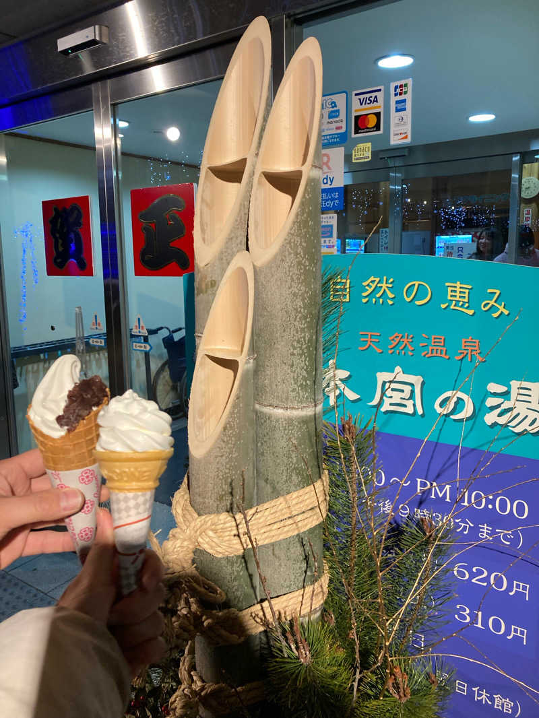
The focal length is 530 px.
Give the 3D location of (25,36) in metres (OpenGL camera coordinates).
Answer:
(-1.13, 1.50, -2.45)

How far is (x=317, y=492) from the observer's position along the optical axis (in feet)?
3.57

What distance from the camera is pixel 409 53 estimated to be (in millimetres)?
1546

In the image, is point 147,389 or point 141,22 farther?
point 147,389

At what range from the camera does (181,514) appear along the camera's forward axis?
1083mm

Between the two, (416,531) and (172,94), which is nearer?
(416,531)

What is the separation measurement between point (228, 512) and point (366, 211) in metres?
1.08

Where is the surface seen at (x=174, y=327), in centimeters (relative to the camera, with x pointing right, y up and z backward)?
(-43, 14, -239)

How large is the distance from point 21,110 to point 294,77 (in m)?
2.30

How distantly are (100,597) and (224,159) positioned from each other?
2.82 ft

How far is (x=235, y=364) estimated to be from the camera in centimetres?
103

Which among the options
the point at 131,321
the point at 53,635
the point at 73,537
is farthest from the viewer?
the point at 131,321

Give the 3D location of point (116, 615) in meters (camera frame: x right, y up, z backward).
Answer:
(-0.21, -0.35, -0.71)

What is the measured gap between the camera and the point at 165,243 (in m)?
2.26

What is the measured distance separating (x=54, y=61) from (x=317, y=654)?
259 centimetres

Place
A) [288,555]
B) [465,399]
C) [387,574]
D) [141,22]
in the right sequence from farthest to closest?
1. [141,22]
2. [465,399]
3. [387,574]
4. [288,555]

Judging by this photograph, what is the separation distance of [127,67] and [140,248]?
73cm

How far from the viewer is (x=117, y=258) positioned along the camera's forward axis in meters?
2.38

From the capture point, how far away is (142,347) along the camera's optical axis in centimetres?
246

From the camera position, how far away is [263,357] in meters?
1.06

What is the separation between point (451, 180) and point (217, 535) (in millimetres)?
1202

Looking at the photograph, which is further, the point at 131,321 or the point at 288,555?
the point at 131,321

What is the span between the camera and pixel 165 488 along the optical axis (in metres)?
2.63
